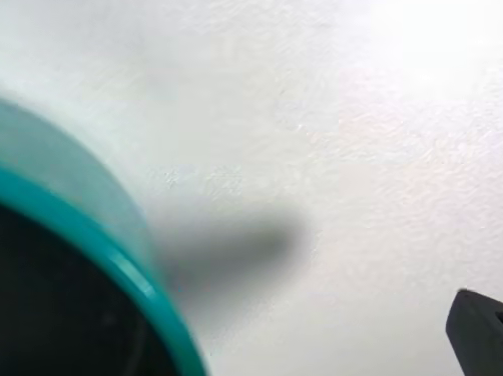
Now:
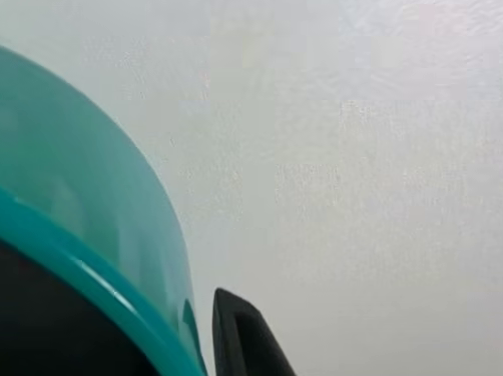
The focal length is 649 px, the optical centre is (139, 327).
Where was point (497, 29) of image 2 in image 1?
out of view
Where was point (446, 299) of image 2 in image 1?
[491, 279]
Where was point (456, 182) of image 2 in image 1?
out of view
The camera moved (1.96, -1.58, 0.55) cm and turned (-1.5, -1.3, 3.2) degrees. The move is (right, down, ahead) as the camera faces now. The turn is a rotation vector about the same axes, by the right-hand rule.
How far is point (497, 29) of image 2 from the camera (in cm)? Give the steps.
In image 1: out of view, so can't triangulate
Depth by eye ≈ 13.7 cm
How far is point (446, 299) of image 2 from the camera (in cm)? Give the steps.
In image 1: (491, 279)
Lens distortion: small
Without the rotation = (491, 279) rotated by (1.5, 1.3, -3.2) degrees = (508, 241)
Disparity in x = 508 - 446 = 62 px
Pixels from centre = 508 - 139 = 369 px
Depth = (focal length * move right - pixels from centre * move ahead) / disparity = (649 * 1.96 - 369 * 0.55) / 62 = (1272.04 - 202.95) / 62 = 1069.09 / 62 = 17.2 cm
